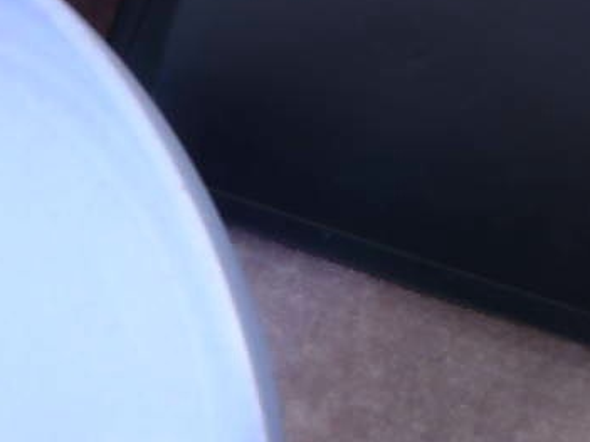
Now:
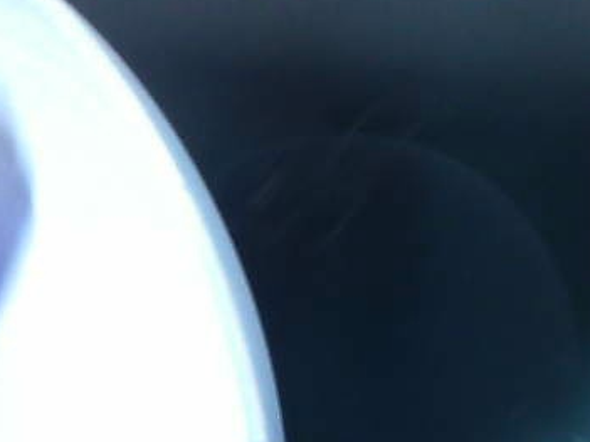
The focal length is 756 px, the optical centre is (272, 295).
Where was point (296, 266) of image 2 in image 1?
[437, 112]
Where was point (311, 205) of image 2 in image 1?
[460, 69]
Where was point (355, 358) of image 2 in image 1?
[473, 187]
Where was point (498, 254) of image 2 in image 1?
out of view
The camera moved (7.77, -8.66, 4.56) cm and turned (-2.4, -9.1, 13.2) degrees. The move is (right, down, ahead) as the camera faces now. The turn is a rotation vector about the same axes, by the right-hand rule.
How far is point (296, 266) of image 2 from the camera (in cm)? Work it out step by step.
Match in image 1: (437, 112)
Lens distortion: small
Without the rotation = (437, 112) rotated by (2.4, 9.1, -13.2) degrees = (516, 20)
Disparity in y = 20 - 266 = -246 px
Pixels from centre = 20 - 295 = -275 px
Depth = (focal length × move down - pixels from centre × move ahead) / disparity = (756 × (-8.66) - (-275) × 4.56) / (-246) = (-6546.96 - (-1254)) / (-246) = -5292.96 / (-246) = 21.5 cm
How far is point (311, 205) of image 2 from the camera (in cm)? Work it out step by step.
Match in image 1: (460, 69)
Lens distortion: small
Without the rotation = (460, 69) rotated by (2.4, 9.1, -13.2) degrees = (531, -32)
Disparity in y = -32 - 205 = -237 px
Pixels from centre = -32 - 295 = -327 px
Depth = (focal length × move down - pixels from centre × move ahead) / disparity = (756 × (-8.66) - (-327) × 4.56) / (-237) = (-6546.96 - (-1491.12)) / (-237) = -5055.84 / (-237) = 21.3 cm
